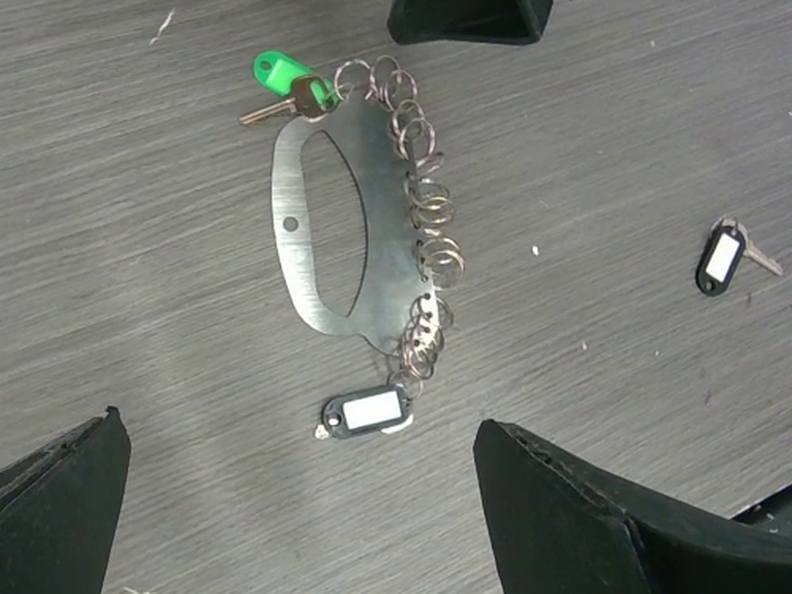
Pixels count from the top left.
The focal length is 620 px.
left or right from the gripper to the green tag: left
forward gripper travel left to the green tag: 25.5 centimetres
